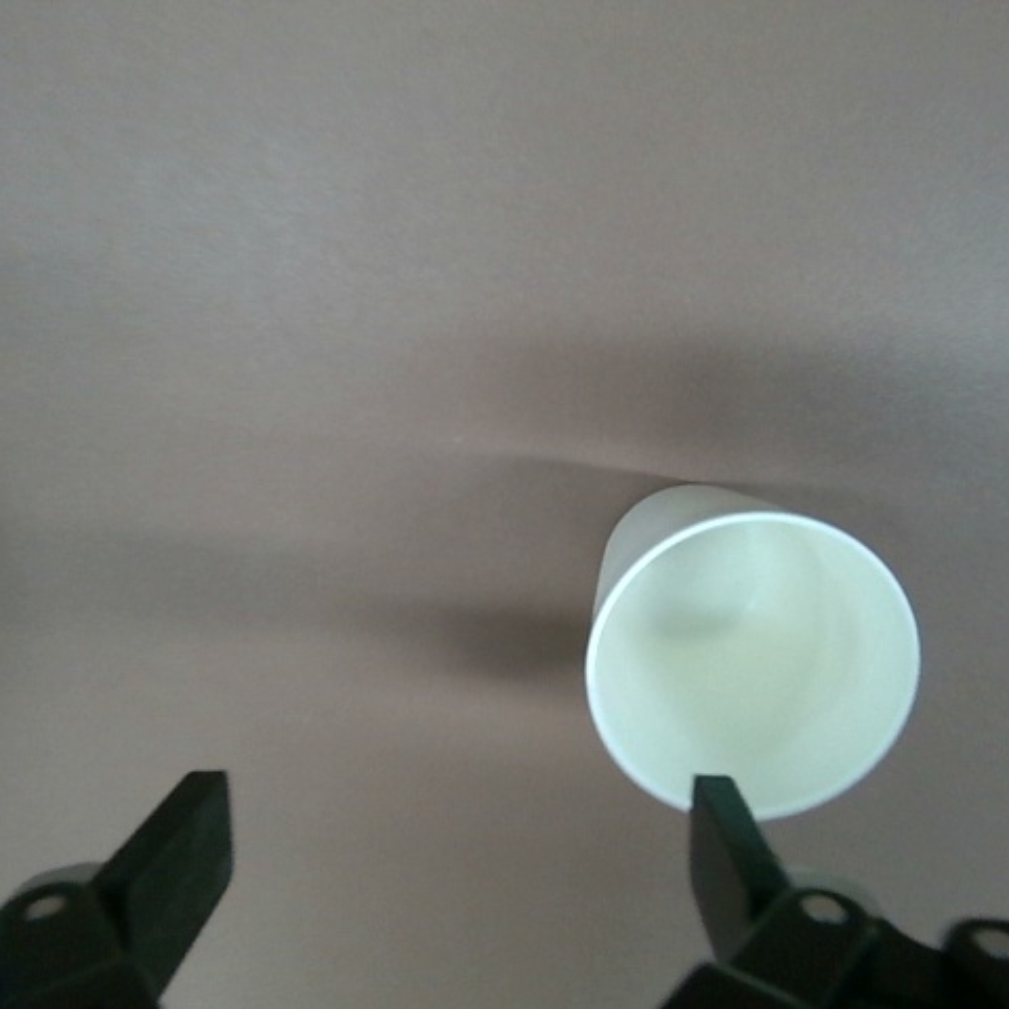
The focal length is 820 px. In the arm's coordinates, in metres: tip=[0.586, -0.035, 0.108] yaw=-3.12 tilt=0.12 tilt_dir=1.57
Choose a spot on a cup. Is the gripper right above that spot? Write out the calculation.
Cup: at (753, 642)
Spot straight below the gripper: (481, 627)
Gap right in the image: about 0.087 m
Gap up in the image: about 0.000 m
Image right, in the arm's axes = (cos(yaw), sin(yaw)) = (cos(-3.12), sin(-3.12)) = (-1.000, -0.022)
Image up, in the arm's axes = (-sin(yaw), cos(yaw)) = (0.022, -1.000)
Move = gap right * image right + gap up * image up = 0.087 * (-1.000, -0.022) + 0.000 * (0.022, -1.000) = (-0.087, -0.002) m
Target = tip + move = (0.586, -0.035) + (-0.087, -0.002) = (0.499, -0.037) m
Distance to move = sqrt((-0.087)^2 + (-0.002)^2) = 0.087 m
Lined up (within 0.02 m)? 0.087 >= 0.02, so no
